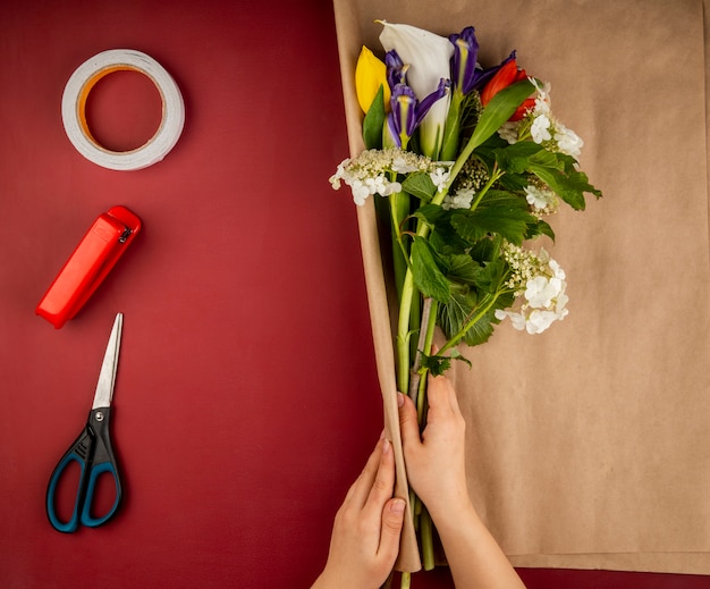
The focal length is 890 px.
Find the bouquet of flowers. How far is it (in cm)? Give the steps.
Position in the image: (462, 198)
Edge pixels: (430, 565), (453, 34)
Size in pixels = sqrt((453 - 430)^2 + (565 - 34)^2) = 531 px
Actual size ≈ 42.1 cm
Depth = focal length * actual size / size in pixels = 890 * 42.1 / 531 = 70.6 cm
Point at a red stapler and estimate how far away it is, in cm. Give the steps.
Position in the image: (89, 264)
Edge pixels: (48, 320), (129, 211)
Size in pixels = sqrt((129 - 48)^2 + (320 - 211)^2) = 136 px
Actual size ≈ 12.6 cm
Depth = focal length * actual size / size in pixels = 890 * 12.6 / 136 = 82.5 cm
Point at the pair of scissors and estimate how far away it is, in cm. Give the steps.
Position in the image: (92, 449)
Edge pixels: (72, 531), (121, 316)
Size in pixels = sqrt((121 - 72)^2 + (531 - 316)^2) = 221 px
Actual size ≈ 21.1 cm
Depth = focal length * actual size / size in pixels = 890 * 21.1 / 221 = 85.0 cm
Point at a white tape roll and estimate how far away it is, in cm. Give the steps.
Position in the image: (79, 109)
Edge pixels: (72, 76), (174, 144)
Size in pixels = sqrt((174 - 72)^2 + (144 - 76)^2) = 123 px
Actual size ≈ 11.2 cm
Depth = focal length * actual size / size in pixels = 890 * 11.2 / 123 = 81.0 cm
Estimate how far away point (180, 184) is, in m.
0.85
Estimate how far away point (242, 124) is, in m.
0.85
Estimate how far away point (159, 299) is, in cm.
85.6
